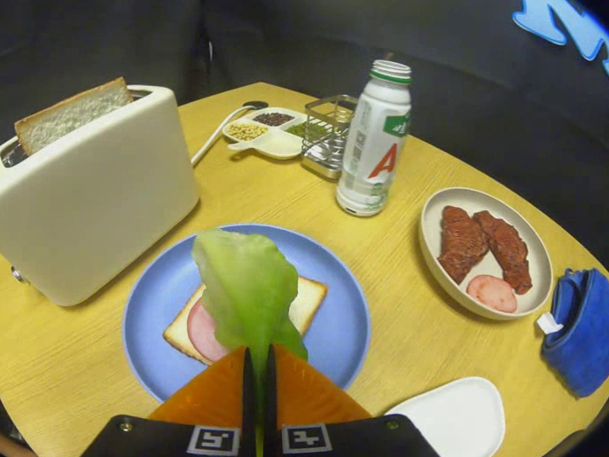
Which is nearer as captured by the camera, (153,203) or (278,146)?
(153,203)

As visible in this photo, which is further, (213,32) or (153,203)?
(213,32)

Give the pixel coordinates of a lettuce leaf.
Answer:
(245, 287)

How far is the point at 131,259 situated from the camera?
25.5 cm

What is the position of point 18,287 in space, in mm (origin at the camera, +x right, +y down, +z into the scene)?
(-345, 86, 206)

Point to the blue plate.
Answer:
[342,332]

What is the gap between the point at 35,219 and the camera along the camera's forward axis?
14.0 centimetres

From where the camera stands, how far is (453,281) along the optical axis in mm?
245

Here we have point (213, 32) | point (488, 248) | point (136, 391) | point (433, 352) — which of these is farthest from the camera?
point (213, 32)

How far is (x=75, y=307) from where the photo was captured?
21.4 cm

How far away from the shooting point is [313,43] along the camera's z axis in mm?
570

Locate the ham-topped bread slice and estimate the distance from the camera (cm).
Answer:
(308, 302), 23.0 cm

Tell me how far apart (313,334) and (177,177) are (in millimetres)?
213

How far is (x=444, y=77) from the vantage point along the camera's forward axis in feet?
1.471

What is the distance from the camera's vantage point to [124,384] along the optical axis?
0.569 feet

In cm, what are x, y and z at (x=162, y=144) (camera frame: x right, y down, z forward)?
(-12.6, -8.9, 22.6)

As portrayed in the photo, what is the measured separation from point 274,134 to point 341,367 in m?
0.381

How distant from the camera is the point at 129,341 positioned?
17.8 cm

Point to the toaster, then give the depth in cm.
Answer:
[85,194], 17.7 cm

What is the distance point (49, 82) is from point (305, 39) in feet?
2.336

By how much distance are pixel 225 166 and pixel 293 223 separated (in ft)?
0.485
